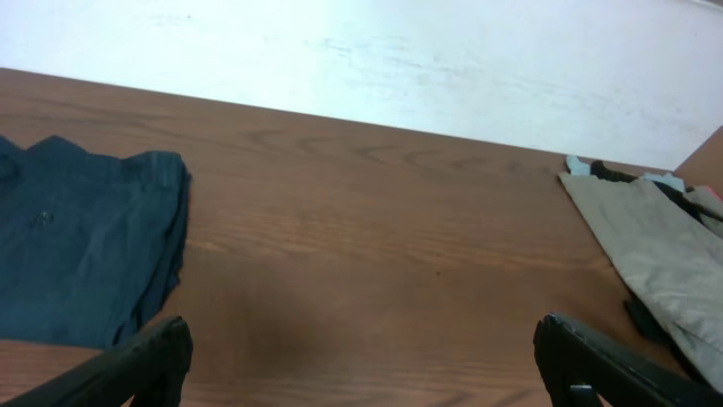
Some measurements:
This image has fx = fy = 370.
How much further away from here is the point at (x=85, y=234) than the point at (x=177, y=360)? Around 31.5 cm
Camera distance of the point at (x=520, y=74)? Around 72.1 cm
Of the point at (x=305, y=124) and the point at (x=410, y=353), which one is farther from the camera? The point at (x=305, y=124)
is the point at (x=79, y=183) more distant from the lens than the point at (x=53, y=254) Yes
